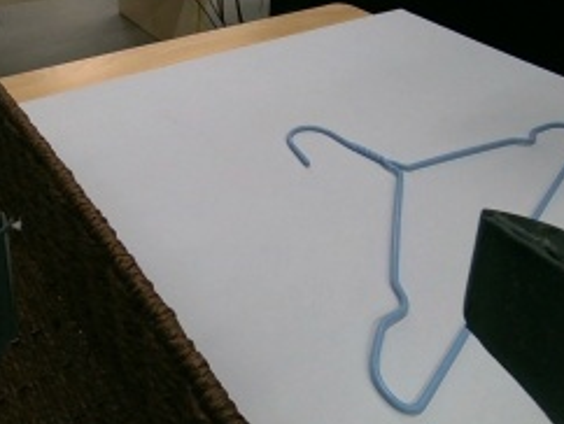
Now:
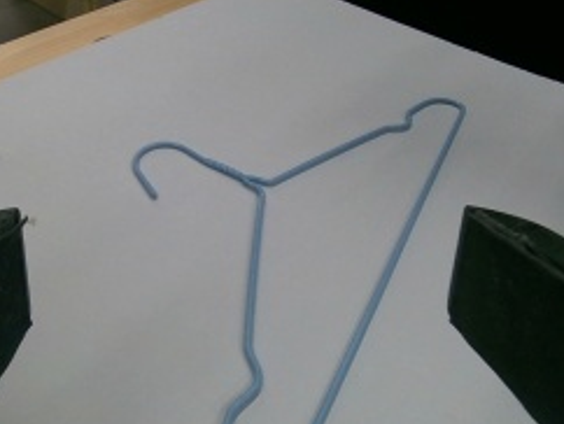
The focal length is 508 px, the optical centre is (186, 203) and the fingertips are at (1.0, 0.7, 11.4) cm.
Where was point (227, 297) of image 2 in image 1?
[374, 244]
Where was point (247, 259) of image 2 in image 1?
[390, 220]
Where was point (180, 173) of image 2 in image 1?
[328, 151]
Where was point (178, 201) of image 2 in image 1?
[327, 171]
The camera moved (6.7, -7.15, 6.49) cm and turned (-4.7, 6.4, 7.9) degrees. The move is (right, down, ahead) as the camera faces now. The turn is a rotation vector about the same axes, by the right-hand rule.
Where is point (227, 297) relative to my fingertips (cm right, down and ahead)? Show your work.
In image 1: (374, 244)
Lens distortion: small
With the camera's turn undone = (374, 244) rotated by (4.7, -6.4, -7.9) degrees = (313, 180)
Shift in y = 180 - 297 = -117 px
Pixels from centre = 180 - 203 = -23 px
Depth = (focal length · move down - pixels from centre · move ahead) / shift = (508 · (-7.15) - (-23) · 6.49) / (-117) = (-3632.2 - (-149.27)) / (-117) = -3482.93 / (-117) = 29.8 cm
Right of the camera = (x - centre x) · depth / focal length = (227 - 186) · 29.8 / 508 = 2.4 cm
Down from the camera = (y - centre y) · depth / focal length = (297 - 203) · 29.8 / 508 = 5.5 cm
Offset = (right, down, depth) - fingertips = (2.4, 5.5, 29.8) - (1.0, 0.7, 11.4) = (1.4, 4.8, 18.4) cm
Is that point where the fingertips would close? no
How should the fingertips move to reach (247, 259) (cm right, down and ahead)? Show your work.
In image 1: (390, 220)
Lens distortion: small
With the camera's turn undone = (390, 220) rotated by (4.7, -6.4, -7.9) degrees = (325, 155)
Shift in y = 155 - 259 = -104 px
Pixels from centre = 155 - 203 = -48 px
Depth = (focal length · move down - pixels from centre · move ahead) / shift = (508 · (-7.15) - (-48) · 6.49) / (-104) = (-3632.2 - (-311.52)) / (-104) = -3320.68 / (-104) = 31.9 cm
Right of the camera = (x - centre x) · depth / focal length = (247 - 186) · 31.9 / 508 = 3.8 cm
Down from the camera = (y - centre y) · depth / focal length = (259 - 203) · 31.9 / 508 = 3.5 cm
Offset = (right, down, depth) - fingertips = (3.8, 3.5, 31.9) - (1.0, 0.7, 11.4) = (2.8, 2.8, 20.5) cm
Is that point where the fingertips would close? no
